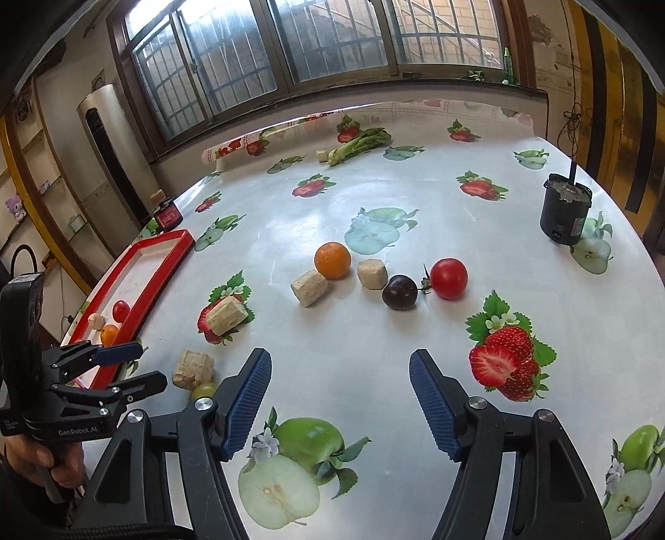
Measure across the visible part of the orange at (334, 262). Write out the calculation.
Actual size ~ 3.4 cm
Opposite edges: (320, 247), (345, 273)
Size in the image = sqrt((345 - 320)**2 + (273 - 247)**2) = 36 px
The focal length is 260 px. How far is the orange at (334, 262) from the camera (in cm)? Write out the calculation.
Distance = focal length * actual size / size in the image = 260 * 3.4 / 36 = 24.6 cm
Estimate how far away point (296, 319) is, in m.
0.223
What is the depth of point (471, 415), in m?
0.069
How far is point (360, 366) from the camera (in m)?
0.181
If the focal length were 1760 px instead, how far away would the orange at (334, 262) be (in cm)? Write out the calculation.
Distance = focal length * actual size / size in the image = 1760 * 3.4 / 36 = 166.2 cm
